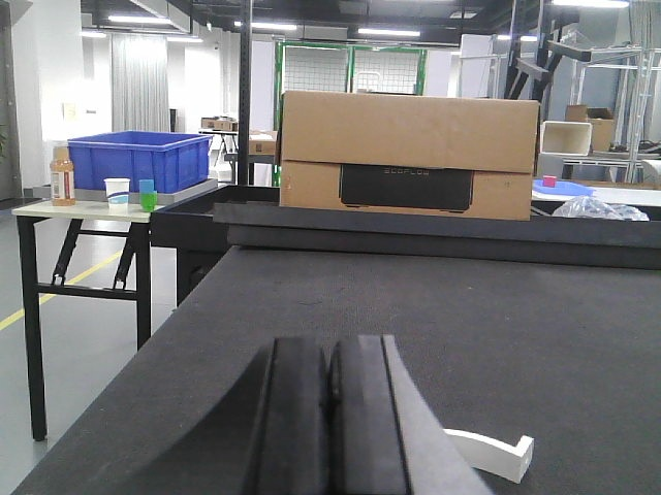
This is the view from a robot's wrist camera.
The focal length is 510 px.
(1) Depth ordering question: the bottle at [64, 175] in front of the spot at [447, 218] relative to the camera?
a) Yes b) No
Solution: b)
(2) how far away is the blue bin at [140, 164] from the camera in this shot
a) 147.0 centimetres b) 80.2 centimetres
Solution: a)
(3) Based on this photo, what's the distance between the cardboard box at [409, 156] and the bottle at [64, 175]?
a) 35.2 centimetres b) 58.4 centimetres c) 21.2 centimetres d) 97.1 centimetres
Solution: d)
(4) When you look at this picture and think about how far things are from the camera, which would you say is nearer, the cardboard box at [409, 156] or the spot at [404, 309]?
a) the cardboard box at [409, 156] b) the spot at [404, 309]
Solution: b)
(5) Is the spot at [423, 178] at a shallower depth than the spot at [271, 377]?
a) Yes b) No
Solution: b)
